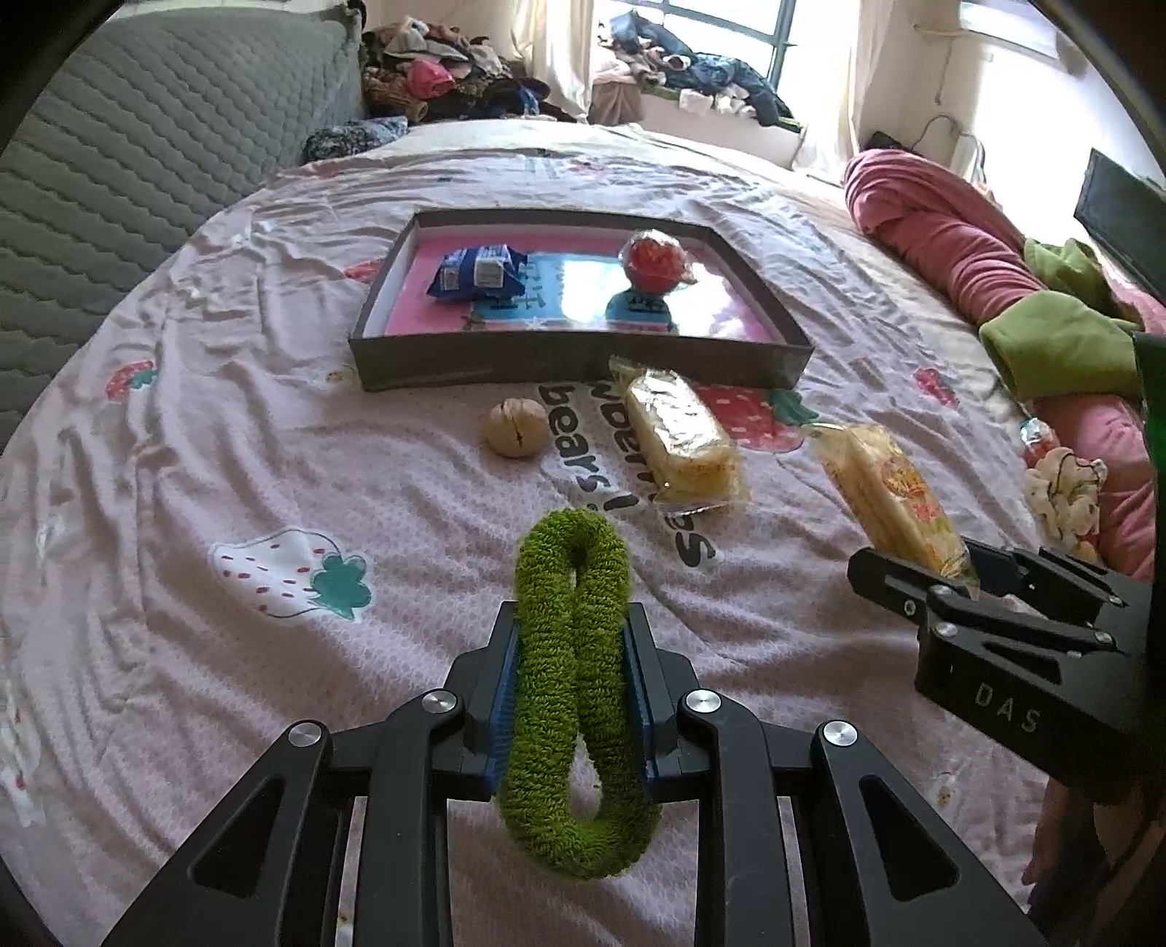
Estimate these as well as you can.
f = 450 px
### Applying a synthetic depth-of-field filter focused right near the lens, which would lose more detail, the green fuzzy scrunchie or the walnut?
the walnut

### From the camera's view, does putting your hand on the right side of the blue snack packet near <478, 272> and pushing move the blue snack packet near <478, 272> toward the red wrapped ball?
no

